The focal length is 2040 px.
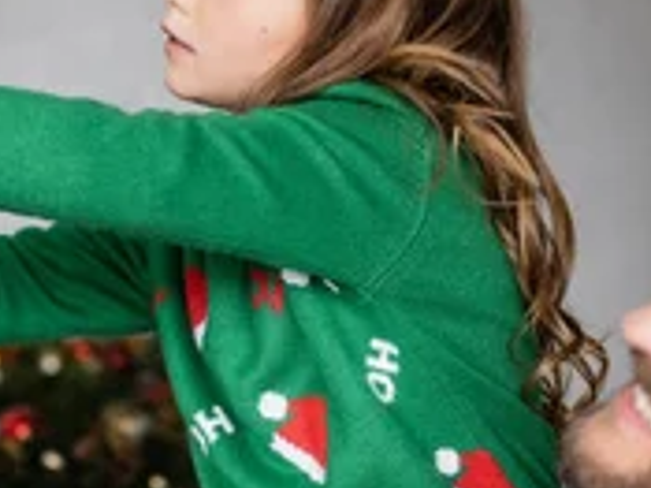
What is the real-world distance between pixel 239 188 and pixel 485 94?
262 millimetres

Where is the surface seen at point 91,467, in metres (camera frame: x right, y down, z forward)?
(-0.31, 0.30, 2.71)

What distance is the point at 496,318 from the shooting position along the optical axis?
1.35m

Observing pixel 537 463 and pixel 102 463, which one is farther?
pixel 102 463

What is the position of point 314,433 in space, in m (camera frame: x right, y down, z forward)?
(-0.01, 0.12, 1.29)

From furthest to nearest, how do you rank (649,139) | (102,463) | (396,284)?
(649,139) > (102,463) > (396,284)

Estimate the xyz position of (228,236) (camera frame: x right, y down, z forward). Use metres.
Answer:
(-0.05, 0.00, 1.15)

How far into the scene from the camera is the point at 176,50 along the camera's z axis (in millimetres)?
1356

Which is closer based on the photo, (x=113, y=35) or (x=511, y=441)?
(x=511, y=441)

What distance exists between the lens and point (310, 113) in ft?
4.01

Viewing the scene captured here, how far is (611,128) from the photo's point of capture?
16.5ft

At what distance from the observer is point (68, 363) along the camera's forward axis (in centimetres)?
276

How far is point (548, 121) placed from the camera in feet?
14.7

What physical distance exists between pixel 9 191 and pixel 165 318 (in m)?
0.33

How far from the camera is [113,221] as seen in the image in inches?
43.7

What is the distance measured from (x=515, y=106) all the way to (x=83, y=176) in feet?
1.33

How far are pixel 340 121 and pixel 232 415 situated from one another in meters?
0.23

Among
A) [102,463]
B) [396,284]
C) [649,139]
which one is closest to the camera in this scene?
[396,284]

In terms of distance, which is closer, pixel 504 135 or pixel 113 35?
pixel 504 135

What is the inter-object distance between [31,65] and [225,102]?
1.65m

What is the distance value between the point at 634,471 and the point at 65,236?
0.50 metres

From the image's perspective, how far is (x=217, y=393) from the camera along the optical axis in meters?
1.35

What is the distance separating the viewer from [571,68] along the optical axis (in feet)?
15.3
